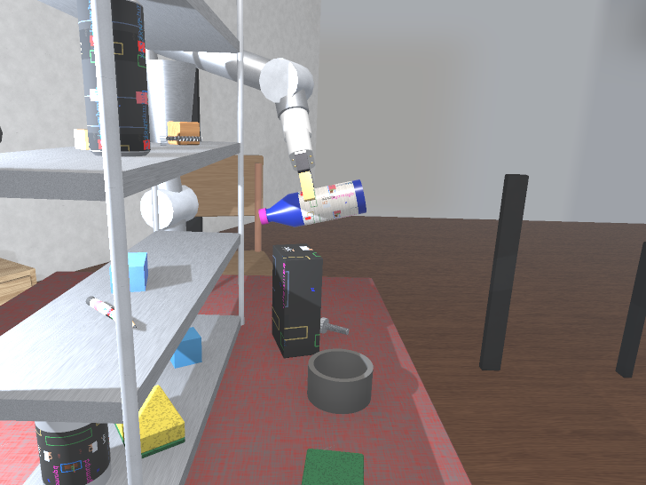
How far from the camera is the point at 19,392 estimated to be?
1.067 ft

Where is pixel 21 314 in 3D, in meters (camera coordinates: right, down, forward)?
(-0.578, 0.139, 0.862)

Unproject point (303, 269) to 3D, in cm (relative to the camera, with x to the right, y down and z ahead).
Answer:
(-3.0, 4.2, 71.6)

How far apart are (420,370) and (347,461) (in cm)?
151.5

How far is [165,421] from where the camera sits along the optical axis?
1.665 feet

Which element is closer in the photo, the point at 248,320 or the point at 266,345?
the point at 266,345

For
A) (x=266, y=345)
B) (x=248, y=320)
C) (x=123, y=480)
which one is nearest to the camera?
(x=123, y=480)

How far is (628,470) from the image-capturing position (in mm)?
1393

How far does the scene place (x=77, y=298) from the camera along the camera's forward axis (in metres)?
0.496

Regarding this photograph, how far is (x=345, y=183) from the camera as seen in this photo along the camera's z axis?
836mm

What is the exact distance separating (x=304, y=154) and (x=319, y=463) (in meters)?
0.522

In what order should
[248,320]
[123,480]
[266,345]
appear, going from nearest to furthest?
[123,480] → [266,345] → [248,320]

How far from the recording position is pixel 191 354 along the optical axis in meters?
0.676

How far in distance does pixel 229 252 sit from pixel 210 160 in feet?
0.631

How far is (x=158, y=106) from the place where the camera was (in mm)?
648

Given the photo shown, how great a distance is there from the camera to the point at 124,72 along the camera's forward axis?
15.19 inches

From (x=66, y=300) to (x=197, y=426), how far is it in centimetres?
21.0

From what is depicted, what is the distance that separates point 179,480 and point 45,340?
7.65 inches

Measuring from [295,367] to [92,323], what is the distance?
1.166 ft

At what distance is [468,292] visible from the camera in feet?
9.316

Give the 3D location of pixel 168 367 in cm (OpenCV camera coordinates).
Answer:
(-22.9, 18.4, 67.0)
